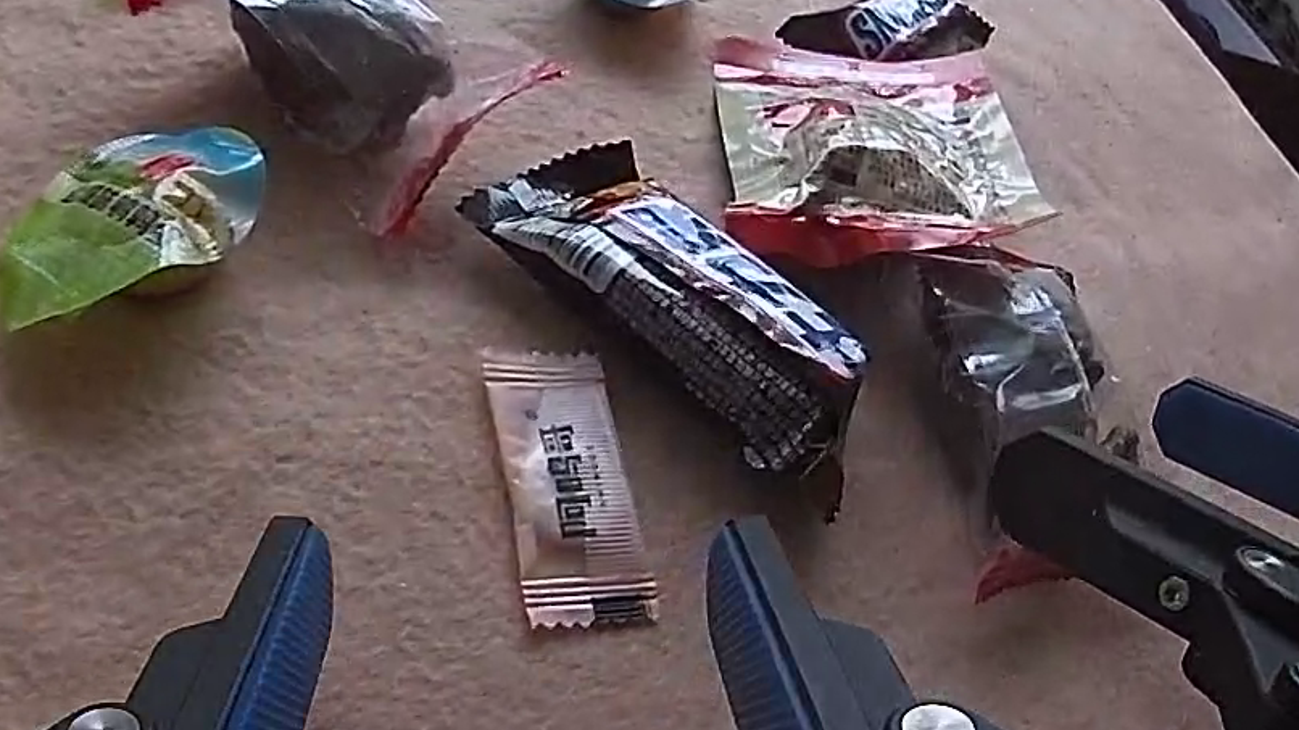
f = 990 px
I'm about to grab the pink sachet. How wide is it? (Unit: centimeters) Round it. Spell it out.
Two centimetres

